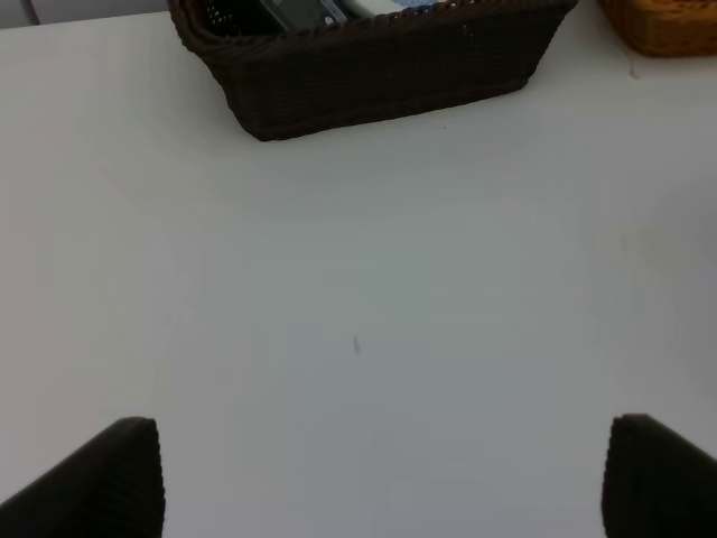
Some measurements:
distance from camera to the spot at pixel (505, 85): 56.3 centimetres
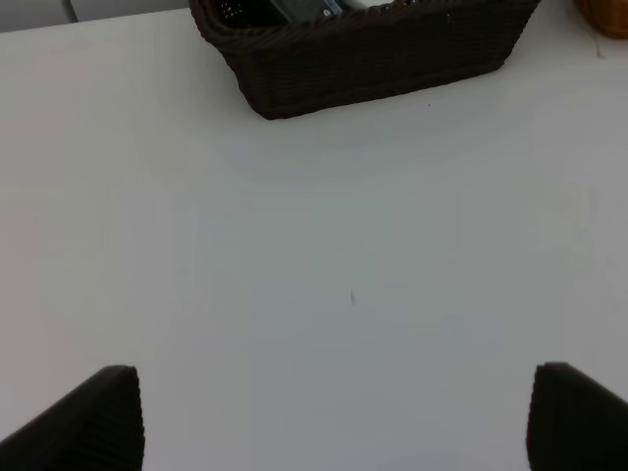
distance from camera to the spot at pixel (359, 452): 37.0 centimetres
